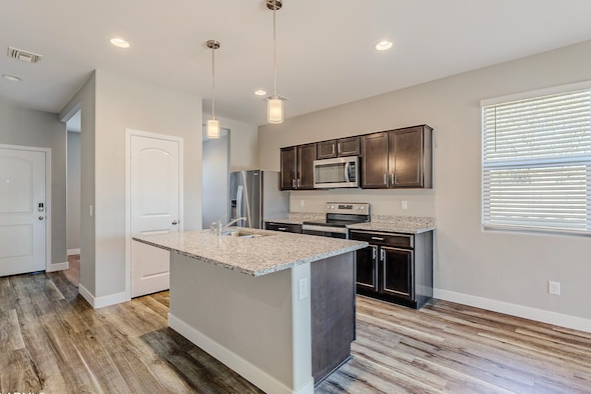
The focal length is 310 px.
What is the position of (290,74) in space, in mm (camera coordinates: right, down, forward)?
(-53, -1424, 3591)

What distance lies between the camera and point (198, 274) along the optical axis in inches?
101

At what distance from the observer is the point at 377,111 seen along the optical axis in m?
4.32

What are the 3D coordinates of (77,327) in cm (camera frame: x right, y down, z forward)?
(-209, 125, 290)

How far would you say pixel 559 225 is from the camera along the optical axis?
300 centimetres

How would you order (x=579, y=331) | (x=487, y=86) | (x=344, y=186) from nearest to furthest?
(x=579, y=331), (x=487, y=86), (x=344, y=186)

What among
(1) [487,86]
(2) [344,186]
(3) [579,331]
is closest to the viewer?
(3) [579,331]

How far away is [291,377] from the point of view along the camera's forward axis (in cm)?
179

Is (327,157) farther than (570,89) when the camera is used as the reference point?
Yes

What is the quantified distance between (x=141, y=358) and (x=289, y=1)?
9.57ft

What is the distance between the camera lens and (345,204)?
4.61 meters

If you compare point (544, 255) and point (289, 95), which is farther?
point (289, 95)

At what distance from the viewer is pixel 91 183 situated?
3.54 meters

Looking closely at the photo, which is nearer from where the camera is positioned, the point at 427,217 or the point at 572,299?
the point at 572,299

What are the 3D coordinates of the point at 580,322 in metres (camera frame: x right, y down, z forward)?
(2.65, 1.17, 2.84)

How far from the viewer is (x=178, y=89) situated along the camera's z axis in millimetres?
4066

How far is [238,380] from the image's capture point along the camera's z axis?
2050mm

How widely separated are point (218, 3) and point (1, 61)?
266cm

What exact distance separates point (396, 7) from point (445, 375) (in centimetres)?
271

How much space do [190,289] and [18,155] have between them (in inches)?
172

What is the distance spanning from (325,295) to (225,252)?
0.72 meters

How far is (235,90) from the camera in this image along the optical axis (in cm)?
409

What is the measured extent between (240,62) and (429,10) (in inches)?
72.0
